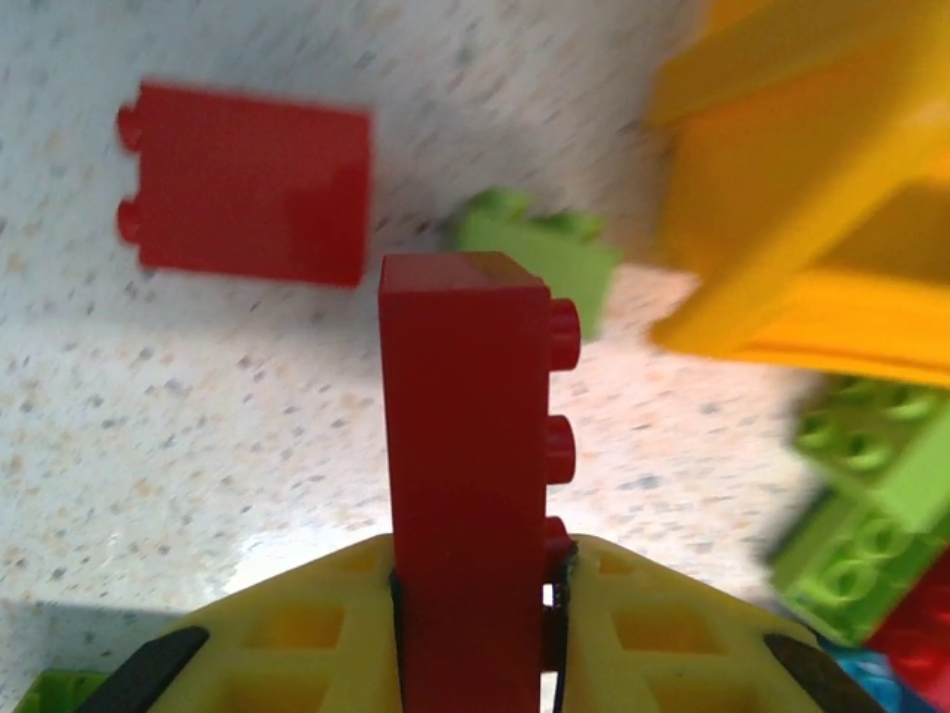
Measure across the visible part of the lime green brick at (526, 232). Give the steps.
Actual span ≈ 3.1 cm
Endpoints: (475, 197), (606, 288)
Apparent span = √((606 - 475)² + (288 - 197)²) = 160 px
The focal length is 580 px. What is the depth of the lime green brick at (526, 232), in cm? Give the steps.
Distance from the camera = focal length × actual span / apparent span = 580 × 3.1 / 160 = 11.2 cm
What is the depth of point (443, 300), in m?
0.064
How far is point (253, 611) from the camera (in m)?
0.067
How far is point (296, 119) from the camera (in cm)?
9.9
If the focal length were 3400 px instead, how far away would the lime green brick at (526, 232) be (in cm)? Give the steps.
Distance from the camera = focal length × actual span / apparent span = 3400 × 3.1 / 160 = 65.9 cm
